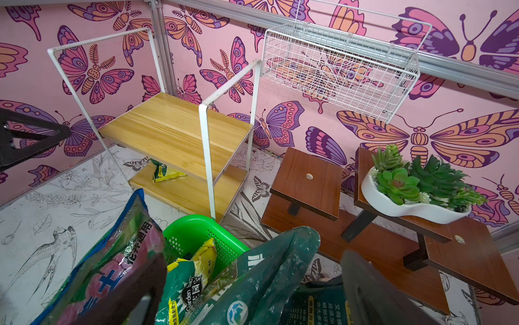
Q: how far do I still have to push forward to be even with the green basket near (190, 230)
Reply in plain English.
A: Along where the gripper points, the separation between its tips and the green basket near (190, 230) is 23.7 cm.
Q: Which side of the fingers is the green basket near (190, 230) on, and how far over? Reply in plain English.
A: The lateral move that lines the hand up with the green basket near (190, 230) is 14.8 cm to the left.
